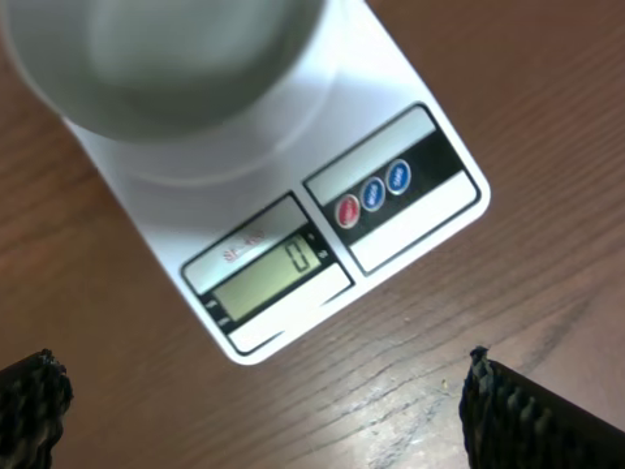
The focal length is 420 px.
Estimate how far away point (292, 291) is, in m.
0.20
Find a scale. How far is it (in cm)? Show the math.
Position in the image: (309, 197)
Opposite edges: (151, 250), (416, 74)
Span in the image = √((416 - 151)² + (250 - 74)²) = 318 px
True span ≈ 15.0 cm
Depth = focal length × true span / span in the image = 420 × 15.0 / 318 = 19.8 cm
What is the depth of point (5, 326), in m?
0.24
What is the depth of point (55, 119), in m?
0.23
